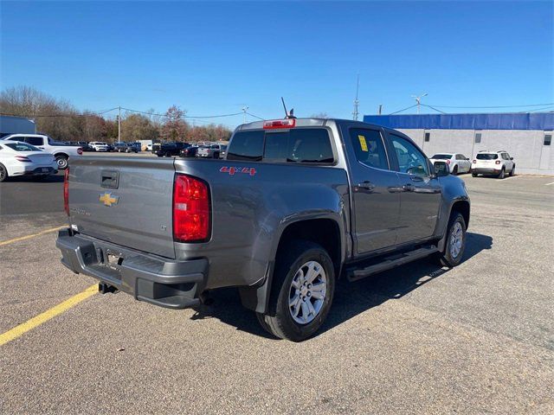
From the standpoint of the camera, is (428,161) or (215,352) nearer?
(215,352)

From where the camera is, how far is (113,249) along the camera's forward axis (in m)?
3.29

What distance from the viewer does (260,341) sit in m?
3.55

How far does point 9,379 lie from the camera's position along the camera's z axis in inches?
112

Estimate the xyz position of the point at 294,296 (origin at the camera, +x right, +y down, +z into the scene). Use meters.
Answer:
(0.15, 0.77, 3.55)

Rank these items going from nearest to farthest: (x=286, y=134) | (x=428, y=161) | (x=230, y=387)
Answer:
(x=230, y=387) < (x=286, y=134) < (x=428, y=161)

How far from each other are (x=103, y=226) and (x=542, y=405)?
3.48m

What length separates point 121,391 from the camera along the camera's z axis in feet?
9.05

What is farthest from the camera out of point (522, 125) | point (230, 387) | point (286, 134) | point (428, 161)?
point (522, 125)

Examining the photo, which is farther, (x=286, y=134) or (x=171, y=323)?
(x=286, y=134)

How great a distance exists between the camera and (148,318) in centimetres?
390

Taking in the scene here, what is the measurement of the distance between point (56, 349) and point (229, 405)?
1578mm

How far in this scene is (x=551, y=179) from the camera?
30.5 meters

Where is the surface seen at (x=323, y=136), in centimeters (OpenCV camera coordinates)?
(48, -73, 425)

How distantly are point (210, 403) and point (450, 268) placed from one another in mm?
4544

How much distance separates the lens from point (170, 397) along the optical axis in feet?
8.91

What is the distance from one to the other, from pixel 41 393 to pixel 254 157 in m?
3.07

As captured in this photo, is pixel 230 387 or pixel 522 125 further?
pixel 522 125

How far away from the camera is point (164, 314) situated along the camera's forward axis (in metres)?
4.02

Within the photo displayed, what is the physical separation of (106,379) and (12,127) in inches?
1681

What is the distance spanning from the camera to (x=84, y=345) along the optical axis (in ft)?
11.0

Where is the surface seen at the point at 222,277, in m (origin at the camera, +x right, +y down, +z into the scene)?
(-0.39, 0.50, 2.99)

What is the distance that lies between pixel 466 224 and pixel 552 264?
4.72 feet
